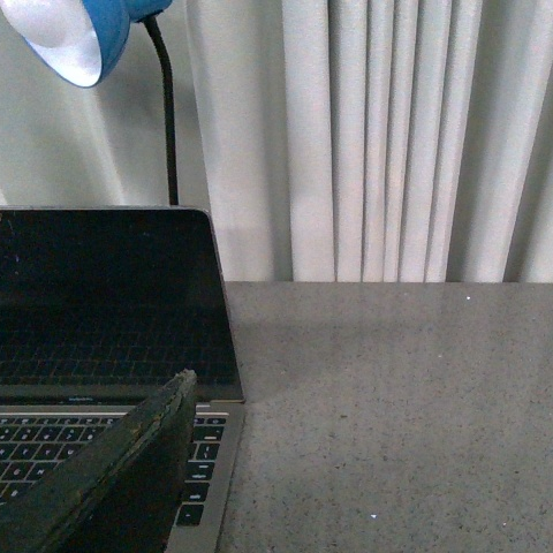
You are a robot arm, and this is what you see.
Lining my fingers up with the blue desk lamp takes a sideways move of 208 millimeters to the left.
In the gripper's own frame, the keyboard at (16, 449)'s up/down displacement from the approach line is 246 millimeters down.
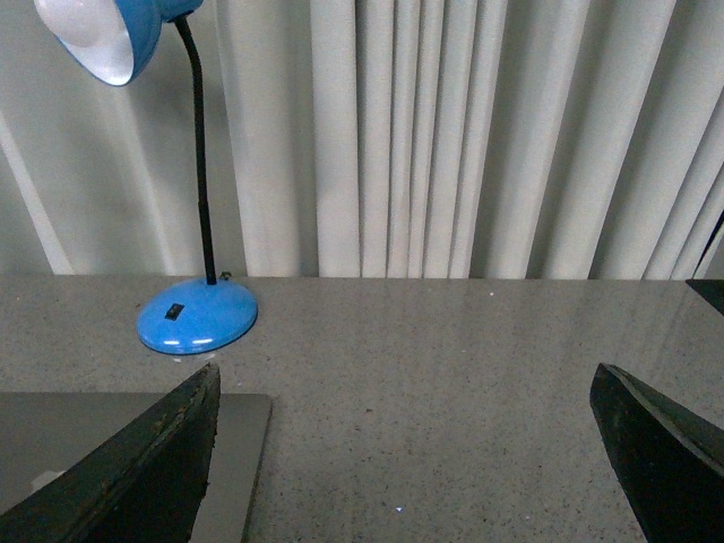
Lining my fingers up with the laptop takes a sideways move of 285 millimeters to the left.
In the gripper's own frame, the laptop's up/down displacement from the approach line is 244 millimeters down.
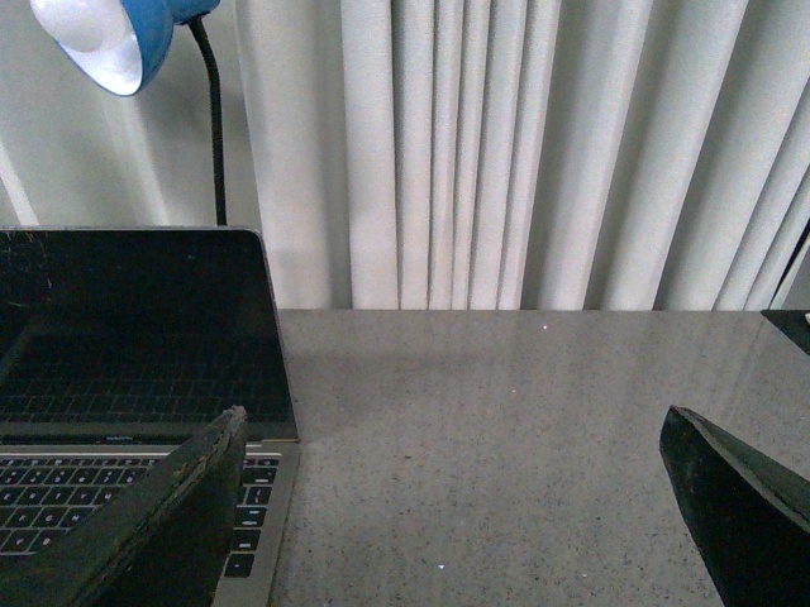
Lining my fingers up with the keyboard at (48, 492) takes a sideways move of 285 millimeters to the left.
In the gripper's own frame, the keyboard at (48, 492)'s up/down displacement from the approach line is 246 millimeters down.
